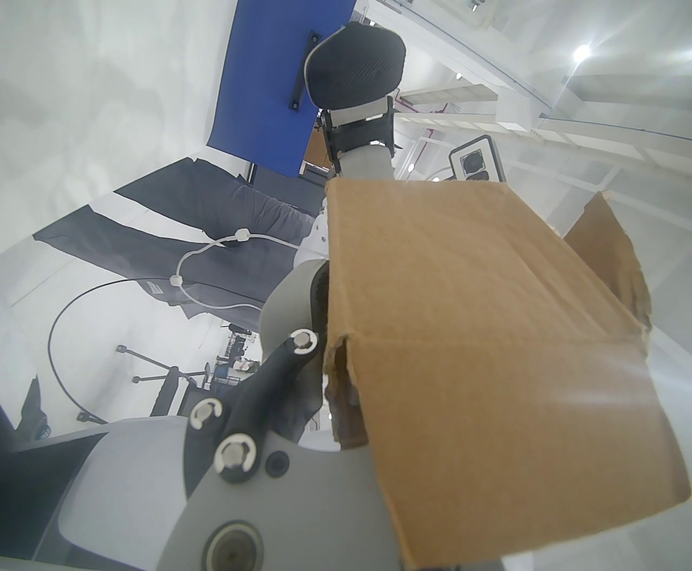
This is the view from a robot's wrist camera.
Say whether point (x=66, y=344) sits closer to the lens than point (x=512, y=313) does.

No.

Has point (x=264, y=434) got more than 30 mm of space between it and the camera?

Yes.

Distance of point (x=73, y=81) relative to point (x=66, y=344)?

Straight line: 1709 mm.

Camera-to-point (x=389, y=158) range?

Somewhere near 191 mm.

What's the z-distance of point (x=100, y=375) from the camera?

It's roughly 1604 mm from the lens.

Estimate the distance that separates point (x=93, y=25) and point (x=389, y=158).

Roughly 233 mm in a straight line.

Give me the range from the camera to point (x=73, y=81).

About 161 mm.

